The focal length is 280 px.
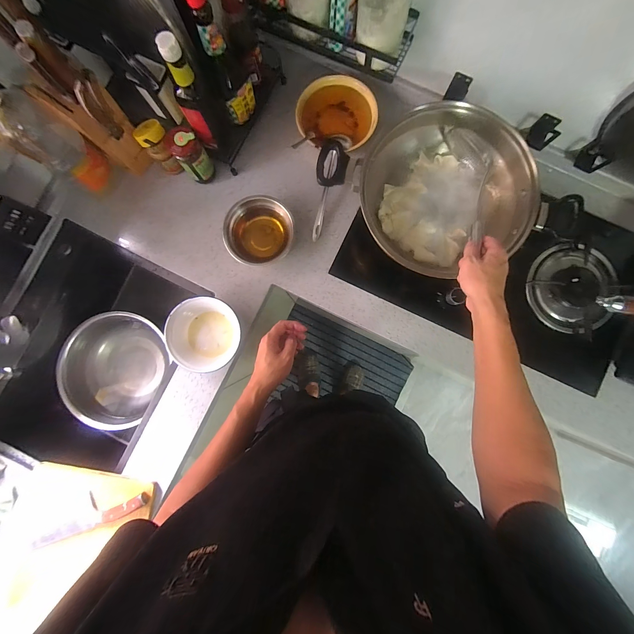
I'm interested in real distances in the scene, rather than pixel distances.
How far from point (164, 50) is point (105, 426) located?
34.93 inches

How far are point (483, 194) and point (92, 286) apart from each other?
3.495 ft

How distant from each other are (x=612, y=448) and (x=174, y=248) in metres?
1.218

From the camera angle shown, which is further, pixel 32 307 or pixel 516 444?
pixel 32 307

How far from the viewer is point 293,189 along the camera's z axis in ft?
2.447

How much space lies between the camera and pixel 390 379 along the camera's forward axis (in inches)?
56.07

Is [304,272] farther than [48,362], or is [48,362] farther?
[48,362]

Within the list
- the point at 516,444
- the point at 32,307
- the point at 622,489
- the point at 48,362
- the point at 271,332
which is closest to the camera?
the point at 516,444

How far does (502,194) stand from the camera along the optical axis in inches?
24.12

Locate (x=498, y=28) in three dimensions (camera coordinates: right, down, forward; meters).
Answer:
(0.355, -0.564, 0.551)

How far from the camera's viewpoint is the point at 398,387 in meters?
1.411

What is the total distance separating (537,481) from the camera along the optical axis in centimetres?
32.9

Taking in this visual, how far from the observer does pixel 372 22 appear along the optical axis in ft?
1.709

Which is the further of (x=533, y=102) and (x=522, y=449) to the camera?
(x=533, y=102)

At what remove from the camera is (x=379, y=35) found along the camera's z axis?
539 millimetres

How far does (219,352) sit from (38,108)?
58.9 cm

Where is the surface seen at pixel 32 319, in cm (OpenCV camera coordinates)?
(-70.0, 0.6, 69.3)

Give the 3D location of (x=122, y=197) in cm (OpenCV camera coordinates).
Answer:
(-49.5, -30.5, 71.7)

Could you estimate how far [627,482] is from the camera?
1.351m

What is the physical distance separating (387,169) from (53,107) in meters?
0.667

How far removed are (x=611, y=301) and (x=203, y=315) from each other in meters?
0.830

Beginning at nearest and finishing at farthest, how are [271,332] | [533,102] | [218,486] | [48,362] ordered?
[218,486] < [271,332] < [533,102] < [48,362]

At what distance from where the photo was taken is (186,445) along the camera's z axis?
2.266 feet
